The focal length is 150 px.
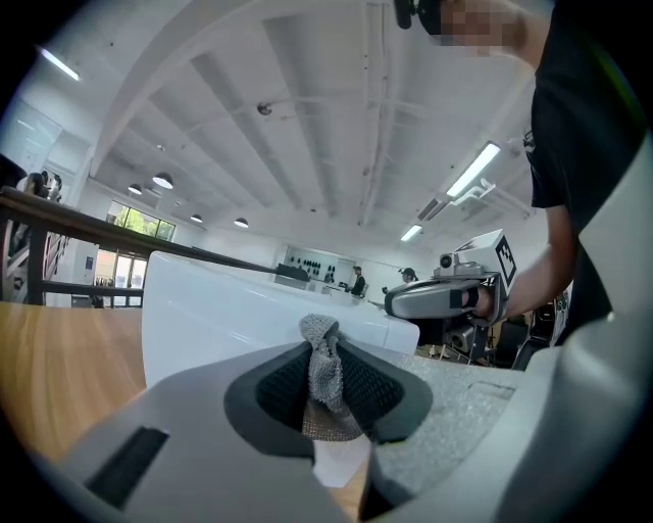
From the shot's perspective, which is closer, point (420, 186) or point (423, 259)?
point (420, 186)

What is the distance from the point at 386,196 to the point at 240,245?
5.833 m

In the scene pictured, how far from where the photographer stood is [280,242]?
607.7cm

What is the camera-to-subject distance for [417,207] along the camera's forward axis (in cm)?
383.1

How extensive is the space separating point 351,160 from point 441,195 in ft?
6.623

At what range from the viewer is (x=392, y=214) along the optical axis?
4.656 meters

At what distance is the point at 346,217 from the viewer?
6094mm

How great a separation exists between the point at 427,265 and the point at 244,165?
7.422 meters

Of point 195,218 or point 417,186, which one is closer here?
point 417,186

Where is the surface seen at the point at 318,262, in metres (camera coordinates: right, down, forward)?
(-0.280, 0.002, 6.180)

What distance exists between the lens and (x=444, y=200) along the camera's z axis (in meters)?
2.288

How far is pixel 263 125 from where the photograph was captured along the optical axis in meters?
2.516

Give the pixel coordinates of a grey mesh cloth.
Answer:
[324, 369]

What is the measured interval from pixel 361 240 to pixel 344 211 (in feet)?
4.305

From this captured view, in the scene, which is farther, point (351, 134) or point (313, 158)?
point (313, 158)

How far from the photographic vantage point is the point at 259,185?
4.960m

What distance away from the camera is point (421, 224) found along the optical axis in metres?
3.757

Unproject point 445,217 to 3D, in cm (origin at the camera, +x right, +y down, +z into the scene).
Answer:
(322.6, -121.4, 347.2)
